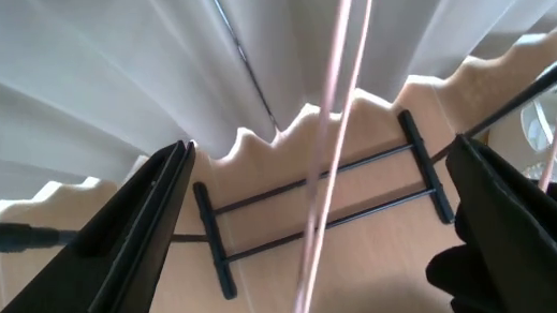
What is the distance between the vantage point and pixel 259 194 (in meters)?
1.211

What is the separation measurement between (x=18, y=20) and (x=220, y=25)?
26.5 centimetres

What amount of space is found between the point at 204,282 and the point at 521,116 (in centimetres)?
106.5

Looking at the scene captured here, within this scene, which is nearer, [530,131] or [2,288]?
[530,131]

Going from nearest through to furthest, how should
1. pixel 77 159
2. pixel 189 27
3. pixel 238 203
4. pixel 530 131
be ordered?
pixel 189 27
pixel 530 131
pixel 77 159
pixel 238 203

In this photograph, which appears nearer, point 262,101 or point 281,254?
point 262,101

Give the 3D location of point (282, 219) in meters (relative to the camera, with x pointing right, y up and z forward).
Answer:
(0.015, -0.213, 1.183)

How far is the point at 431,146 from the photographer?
1.181m

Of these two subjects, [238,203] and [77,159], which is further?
[238,203]

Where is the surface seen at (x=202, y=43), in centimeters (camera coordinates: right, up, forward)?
(-13.1, 19.5, 61.2)

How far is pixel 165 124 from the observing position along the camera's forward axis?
912 millimetres

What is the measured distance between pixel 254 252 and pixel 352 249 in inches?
12.70

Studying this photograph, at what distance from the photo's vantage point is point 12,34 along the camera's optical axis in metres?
0.500

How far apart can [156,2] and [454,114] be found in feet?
3.439

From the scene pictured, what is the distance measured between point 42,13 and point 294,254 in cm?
92.1

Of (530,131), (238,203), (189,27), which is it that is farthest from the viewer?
(238,203)

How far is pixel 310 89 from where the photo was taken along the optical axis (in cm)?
106.0

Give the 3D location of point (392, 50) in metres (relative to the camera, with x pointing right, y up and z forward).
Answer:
(0.305, 0.284, 0.928)

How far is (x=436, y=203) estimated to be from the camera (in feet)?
3.682

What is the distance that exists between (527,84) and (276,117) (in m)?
0.913

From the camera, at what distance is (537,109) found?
80.0cm

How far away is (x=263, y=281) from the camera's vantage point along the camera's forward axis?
1.142 meters

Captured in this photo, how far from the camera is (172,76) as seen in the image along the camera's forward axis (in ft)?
2.292
